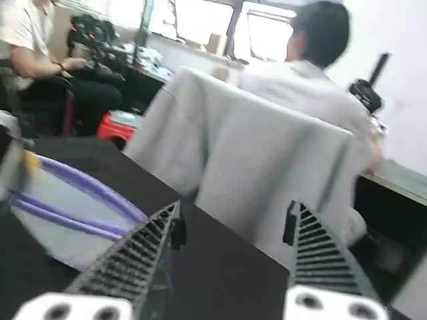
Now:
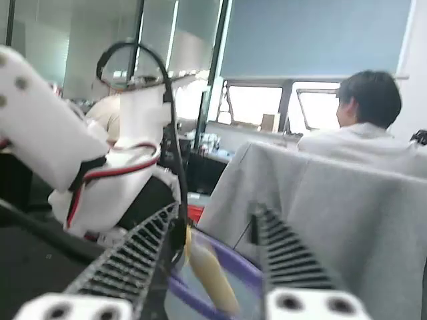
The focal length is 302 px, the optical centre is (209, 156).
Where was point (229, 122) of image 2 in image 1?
[173, 37]
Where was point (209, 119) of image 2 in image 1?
[151, 30]
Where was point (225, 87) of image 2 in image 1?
out of view
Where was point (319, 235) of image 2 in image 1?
[239, 169]
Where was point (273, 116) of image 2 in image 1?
[219, 37]
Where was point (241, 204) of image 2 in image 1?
[171, 134]
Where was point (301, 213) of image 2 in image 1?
[227, 148]
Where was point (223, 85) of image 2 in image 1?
out of view
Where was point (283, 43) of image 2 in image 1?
out of view
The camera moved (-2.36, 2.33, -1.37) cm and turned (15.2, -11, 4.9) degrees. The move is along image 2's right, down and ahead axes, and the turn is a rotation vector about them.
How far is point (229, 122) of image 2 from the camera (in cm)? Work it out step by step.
In image 1: (173, 37)
Lens distortion: small
With the camera's turn undone = (173, 37) rotated by (-15.2, 11, -4.9) degrees = (226, 124)
Disparity in x = 226 - 229 = -3 px, too small to triangulate
Depth ≈ 274.0 cm
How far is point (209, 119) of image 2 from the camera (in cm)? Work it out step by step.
In image 1: (151, 30)
Lens distortion: small
With the camera's turn undone = (151, 30) rotated by (-15.2, 11, -4.9) degrees = (205, 121)
Disparity in x = 205 - 209 = -4 px, too small to triangulate
Depth ≈ 289.5 cm
